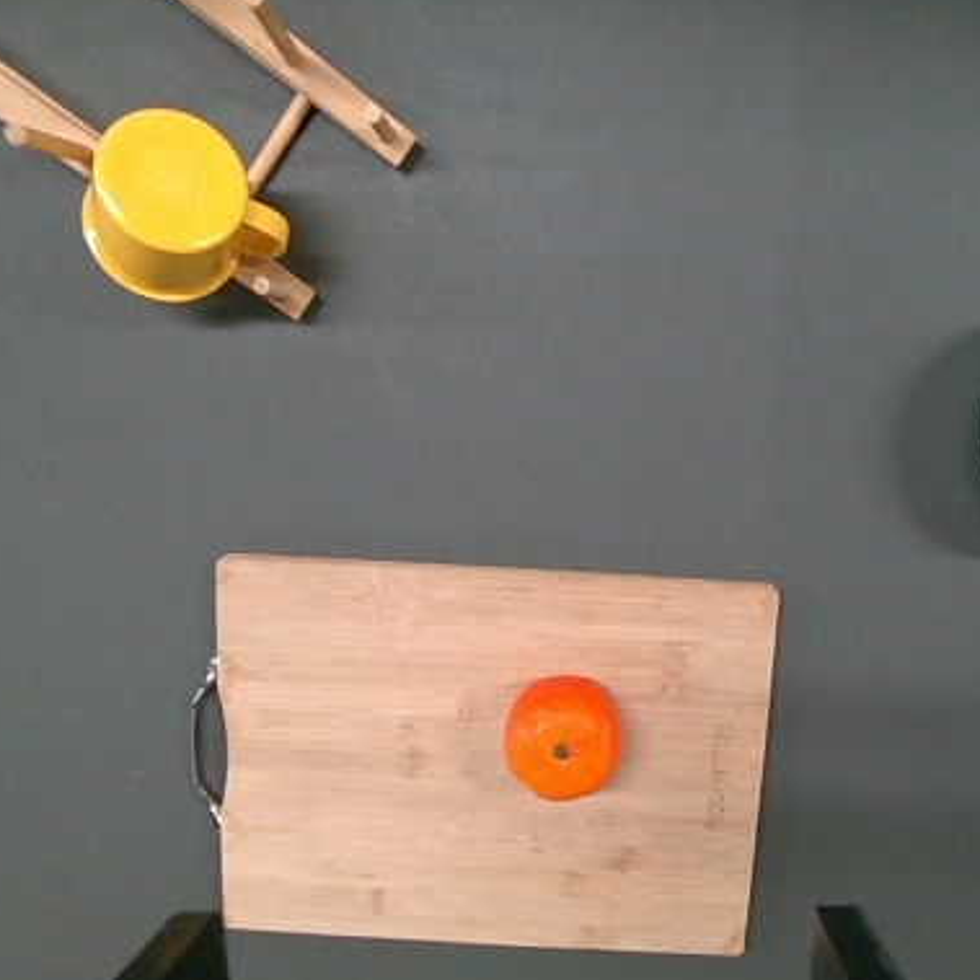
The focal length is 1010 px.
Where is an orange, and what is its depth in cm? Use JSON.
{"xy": [564, 720], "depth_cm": 55.2}
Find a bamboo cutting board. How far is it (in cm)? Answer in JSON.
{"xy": [381, 818], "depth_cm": 62.2}
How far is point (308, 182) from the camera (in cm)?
55.9
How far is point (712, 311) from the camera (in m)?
0.574
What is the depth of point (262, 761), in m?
0.615
